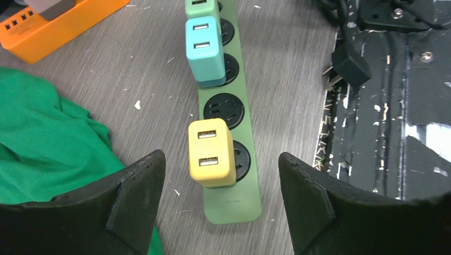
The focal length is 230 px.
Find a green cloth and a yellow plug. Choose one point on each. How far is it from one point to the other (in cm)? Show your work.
Green cloth: pixel (47, 138), depth: about 20.1 cm
Yellow plug: pixel (211, 153), depth: about 14.5 cm
Difference in the image plane: about 14.9 cm
Depth difference = 20.1 - 14.5 = 5.6 cm
Distance = sqrt(difference in the image plane^2 + depth difference^2) = sqrt(14.9^2 + 5.6^2) = 15.9 cm
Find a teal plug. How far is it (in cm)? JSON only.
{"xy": [203, 49], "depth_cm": 17.3}
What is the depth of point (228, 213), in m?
0.18
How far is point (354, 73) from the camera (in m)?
0.20
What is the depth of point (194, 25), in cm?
18.2
